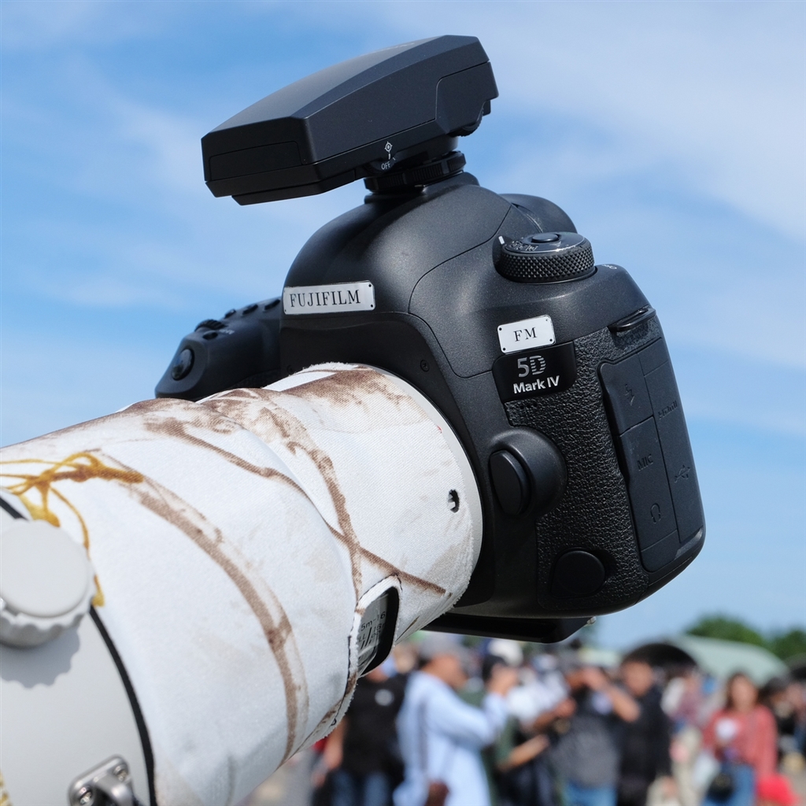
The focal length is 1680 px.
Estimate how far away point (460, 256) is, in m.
0.422
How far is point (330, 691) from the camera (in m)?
0.347
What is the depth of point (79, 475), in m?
0.322
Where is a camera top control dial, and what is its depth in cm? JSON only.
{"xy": [545, 257], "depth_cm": 41.7}
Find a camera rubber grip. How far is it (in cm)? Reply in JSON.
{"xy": [592, 479], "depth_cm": 41.5}
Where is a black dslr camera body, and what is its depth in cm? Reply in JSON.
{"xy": [466, 331], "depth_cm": 41.4}
